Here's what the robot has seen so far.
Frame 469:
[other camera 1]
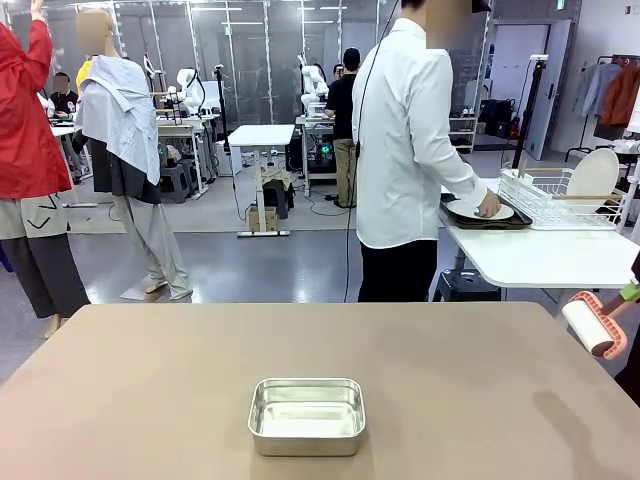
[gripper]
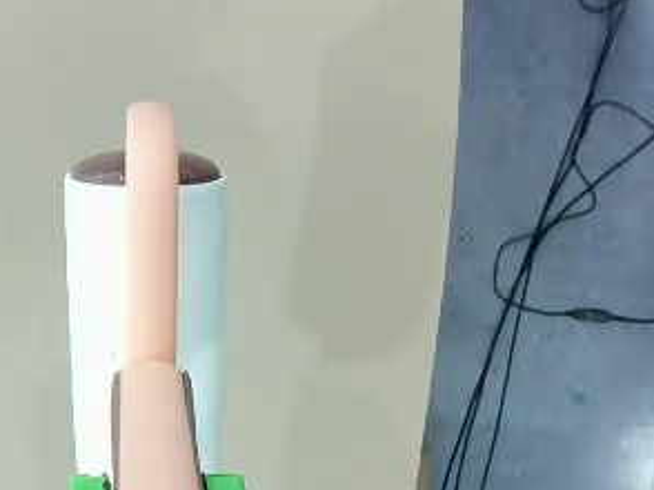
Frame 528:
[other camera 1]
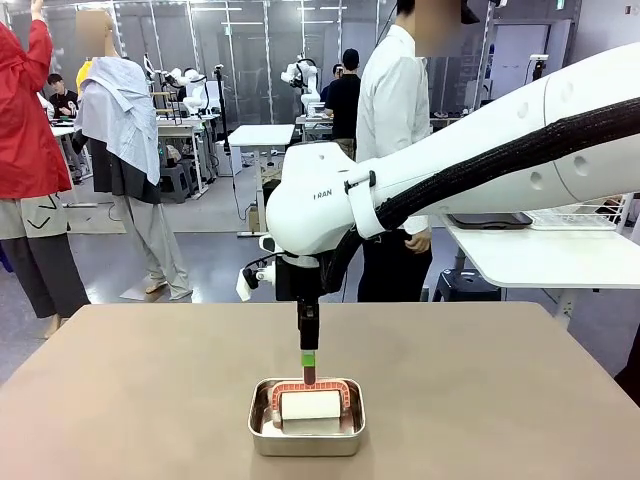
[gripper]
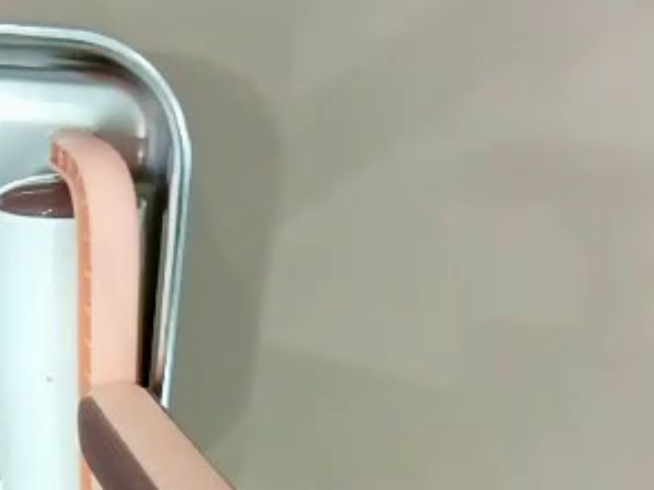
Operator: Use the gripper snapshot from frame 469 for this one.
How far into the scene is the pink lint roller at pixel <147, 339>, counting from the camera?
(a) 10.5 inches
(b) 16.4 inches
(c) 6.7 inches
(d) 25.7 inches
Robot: c
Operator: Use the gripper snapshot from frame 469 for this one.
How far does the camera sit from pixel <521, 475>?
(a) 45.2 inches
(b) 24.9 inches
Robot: a
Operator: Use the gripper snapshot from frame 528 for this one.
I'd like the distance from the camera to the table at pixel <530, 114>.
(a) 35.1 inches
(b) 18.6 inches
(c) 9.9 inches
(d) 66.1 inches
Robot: c
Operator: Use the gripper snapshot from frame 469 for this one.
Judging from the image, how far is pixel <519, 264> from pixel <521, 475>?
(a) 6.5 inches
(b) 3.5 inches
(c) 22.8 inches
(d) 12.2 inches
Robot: d
